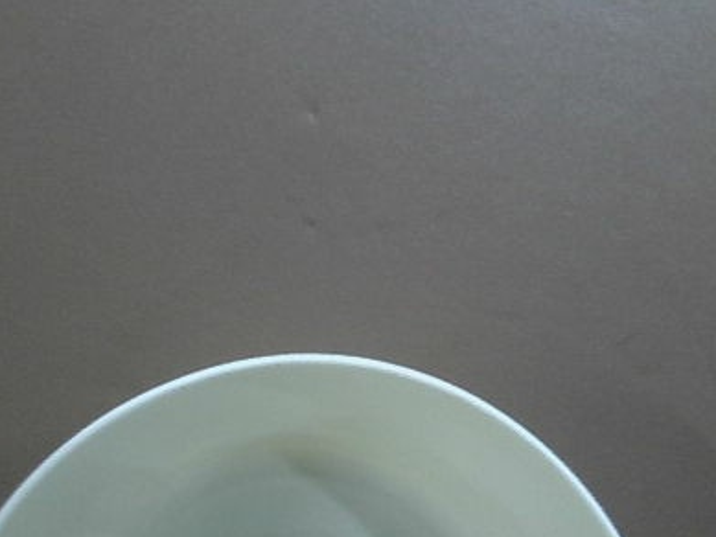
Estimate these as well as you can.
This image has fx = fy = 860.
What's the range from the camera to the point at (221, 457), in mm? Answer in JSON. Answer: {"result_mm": 175}
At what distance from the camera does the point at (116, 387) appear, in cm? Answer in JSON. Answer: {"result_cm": 18.9}
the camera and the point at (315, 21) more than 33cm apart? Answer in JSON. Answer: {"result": false}
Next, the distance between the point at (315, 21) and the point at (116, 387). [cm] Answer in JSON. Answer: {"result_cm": 10.6}
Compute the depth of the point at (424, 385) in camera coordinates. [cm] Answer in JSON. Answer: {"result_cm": 15.1}
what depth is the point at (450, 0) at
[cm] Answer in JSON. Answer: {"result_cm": 23.2}
